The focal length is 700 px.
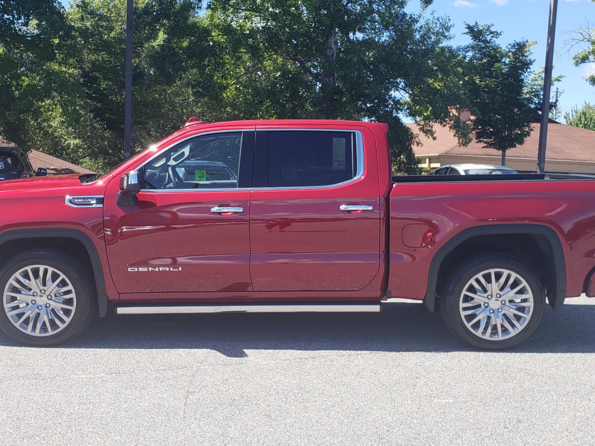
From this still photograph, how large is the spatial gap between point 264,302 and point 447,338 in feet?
5.73

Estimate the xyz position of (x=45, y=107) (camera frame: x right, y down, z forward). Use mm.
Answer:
(-8711, -4010, 24221)

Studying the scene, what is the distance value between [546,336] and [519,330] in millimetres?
734

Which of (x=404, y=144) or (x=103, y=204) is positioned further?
(x=404, y=144)

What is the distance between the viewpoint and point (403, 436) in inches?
158

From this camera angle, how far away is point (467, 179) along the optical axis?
6189 millimetres

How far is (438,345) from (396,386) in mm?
1302

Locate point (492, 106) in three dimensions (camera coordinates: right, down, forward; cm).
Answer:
(785, -471, 2844)

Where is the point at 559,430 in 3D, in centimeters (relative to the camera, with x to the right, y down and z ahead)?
(154, 122, 412)

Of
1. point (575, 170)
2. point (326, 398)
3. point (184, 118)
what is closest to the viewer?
point (326, 398)

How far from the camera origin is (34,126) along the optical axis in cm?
3596

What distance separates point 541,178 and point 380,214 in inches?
67.0

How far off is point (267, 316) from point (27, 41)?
16584mm

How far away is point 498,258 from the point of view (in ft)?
19.4

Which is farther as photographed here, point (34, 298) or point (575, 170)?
point (575, 170)

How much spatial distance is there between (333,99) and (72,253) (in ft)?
56.5

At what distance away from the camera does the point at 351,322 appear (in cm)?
703

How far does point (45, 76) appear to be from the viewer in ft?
67.5

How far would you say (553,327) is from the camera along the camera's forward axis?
22.5 feet

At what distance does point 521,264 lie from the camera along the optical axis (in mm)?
5896

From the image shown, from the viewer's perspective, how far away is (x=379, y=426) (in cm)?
417

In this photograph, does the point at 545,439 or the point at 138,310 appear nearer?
the point at 545,439

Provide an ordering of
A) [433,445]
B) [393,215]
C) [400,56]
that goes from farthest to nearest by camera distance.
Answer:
[400,56], [393,215], [433,445]
